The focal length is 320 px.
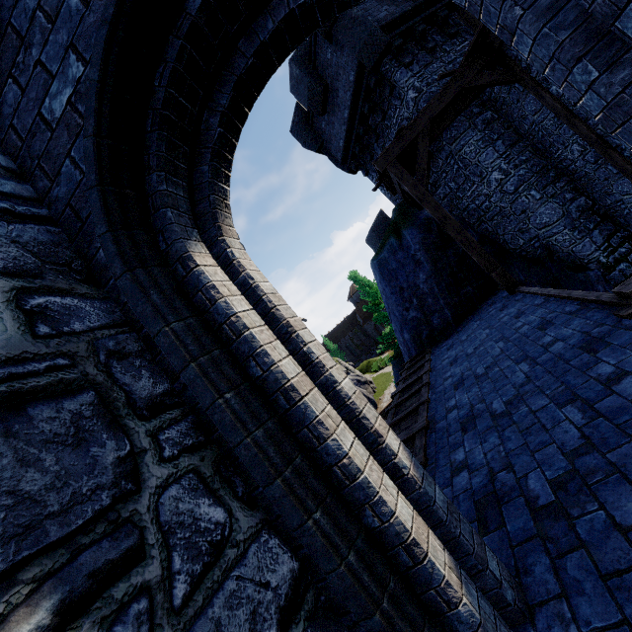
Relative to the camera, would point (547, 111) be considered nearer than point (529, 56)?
No

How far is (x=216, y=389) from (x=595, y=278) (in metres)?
10.8

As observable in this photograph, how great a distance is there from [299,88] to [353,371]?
90.5 ft

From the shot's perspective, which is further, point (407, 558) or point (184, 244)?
point (184, 244)

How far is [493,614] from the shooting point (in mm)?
1375

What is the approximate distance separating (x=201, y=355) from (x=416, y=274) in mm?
9455

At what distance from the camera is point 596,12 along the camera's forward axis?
3.52 ft

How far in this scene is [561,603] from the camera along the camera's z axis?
4.87 ft

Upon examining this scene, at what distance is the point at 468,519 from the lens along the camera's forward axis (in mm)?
2379

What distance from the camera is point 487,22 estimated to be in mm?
1461

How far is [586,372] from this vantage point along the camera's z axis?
2.91m

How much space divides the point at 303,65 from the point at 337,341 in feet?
208

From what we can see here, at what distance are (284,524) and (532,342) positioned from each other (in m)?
4.32

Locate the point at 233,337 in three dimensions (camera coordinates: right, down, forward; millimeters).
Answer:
(-396, 102, 1519)

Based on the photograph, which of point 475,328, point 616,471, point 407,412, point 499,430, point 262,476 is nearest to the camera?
point 262,476

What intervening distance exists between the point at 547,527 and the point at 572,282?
9655mm

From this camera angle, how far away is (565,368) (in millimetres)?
3219

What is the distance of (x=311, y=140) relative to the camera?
581 inches

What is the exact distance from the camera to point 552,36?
1265mm

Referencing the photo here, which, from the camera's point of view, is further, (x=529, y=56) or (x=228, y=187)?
(x=228, y=187)

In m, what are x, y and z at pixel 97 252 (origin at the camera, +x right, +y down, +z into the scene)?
(-1.29, -0.38, 1.87)

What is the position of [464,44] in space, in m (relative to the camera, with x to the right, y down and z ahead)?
(4.77, -8.71, 10.15)

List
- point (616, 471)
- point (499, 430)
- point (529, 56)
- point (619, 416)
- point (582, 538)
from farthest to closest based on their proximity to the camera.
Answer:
1. point (499, 430)
2. point (619, 416)
3. point (616, 471)
4. point (582, 538)
5. point (529, 56)
